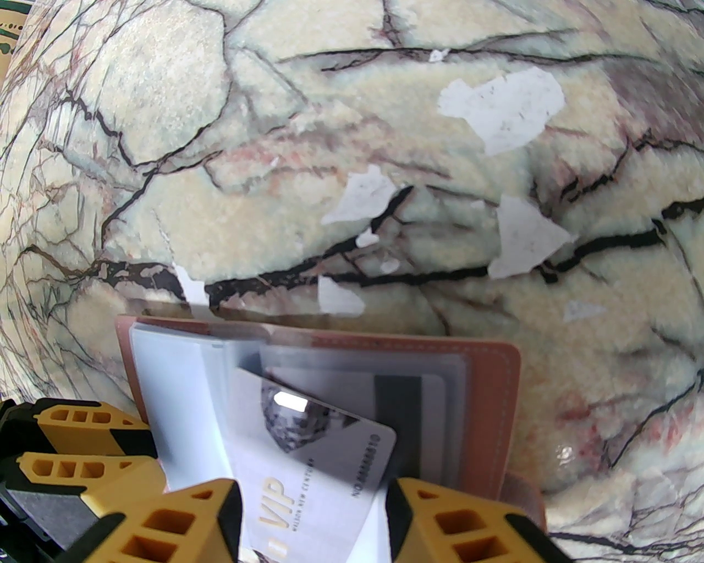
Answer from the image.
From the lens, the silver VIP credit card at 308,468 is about 11.1 cm away.
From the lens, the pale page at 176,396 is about 13.4 cm away.
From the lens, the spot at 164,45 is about 14.2 cm away.
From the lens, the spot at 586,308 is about 8.1 cm away.
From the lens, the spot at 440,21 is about 8.8 cm away.
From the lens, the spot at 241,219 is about 12.9 cm away.
